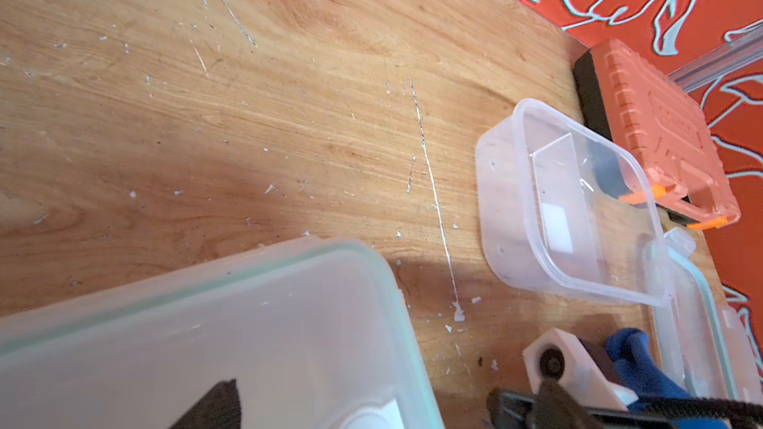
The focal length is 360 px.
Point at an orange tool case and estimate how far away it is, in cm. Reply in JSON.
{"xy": [634, 104], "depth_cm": 41.0}
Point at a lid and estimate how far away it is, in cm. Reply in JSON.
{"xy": [16, 409], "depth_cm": 12.7}
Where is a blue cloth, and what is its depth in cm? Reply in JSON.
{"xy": [627, 345], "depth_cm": 30.6}
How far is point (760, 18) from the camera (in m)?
0.566
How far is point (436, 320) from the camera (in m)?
0.237
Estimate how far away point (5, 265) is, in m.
0.136
